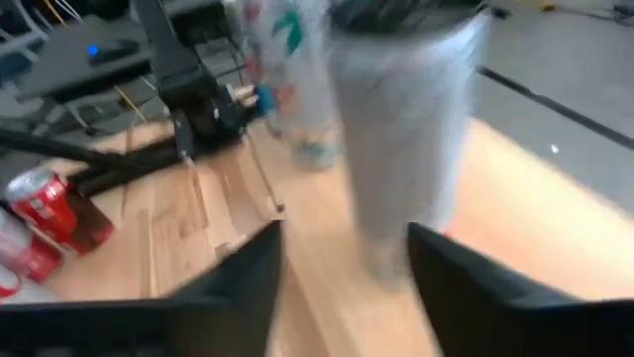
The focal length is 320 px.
Prompt: which one closer to camera, the spot at <251, 161> or the spot at <345, 265>?
Response: The spot at <345, 265>

Prompt: how far between the spot at <386, 51> and the spot at <144, 212>
Response: 506 millimetres

Prompt: Judge whether the spot at <301, 179> lies more than 100 millimetres away from the camera. Return a boolean.
Response: True

